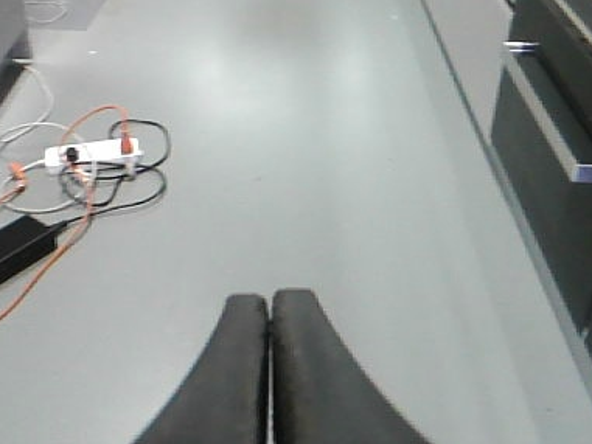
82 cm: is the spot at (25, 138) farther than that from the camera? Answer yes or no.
yes

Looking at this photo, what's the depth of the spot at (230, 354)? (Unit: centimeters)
~10.5 cm

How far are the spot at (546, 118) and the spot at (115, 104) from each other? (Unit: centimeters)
~127.8 cm

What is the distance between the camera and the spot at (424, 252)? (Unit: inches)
~62.3 in

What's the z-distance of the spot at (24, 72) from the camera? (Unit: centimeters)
~228.2 cm

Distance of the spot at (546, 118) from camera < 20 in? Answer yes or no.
no

